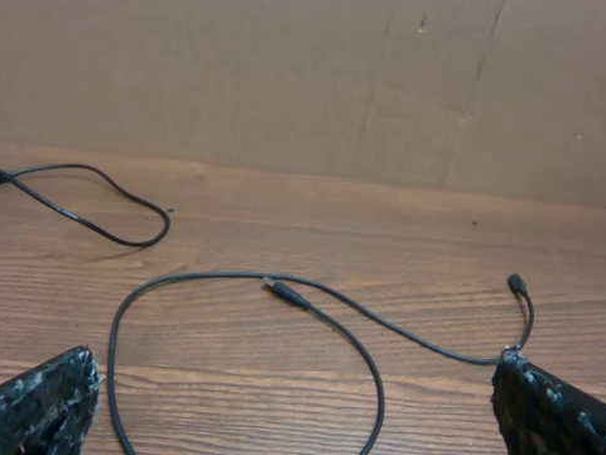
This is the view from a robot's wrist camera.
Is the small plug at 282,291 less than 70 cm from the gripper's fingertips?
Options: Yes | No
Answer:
Yes
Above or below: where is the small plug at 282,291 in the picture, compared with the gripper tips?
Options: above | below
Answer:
above
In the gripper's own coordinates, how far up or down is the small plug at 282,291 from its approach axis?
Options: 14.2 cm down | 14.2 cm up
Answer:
14.2 cm down
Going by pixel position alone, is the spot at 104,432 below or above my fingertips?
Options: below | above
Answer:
below
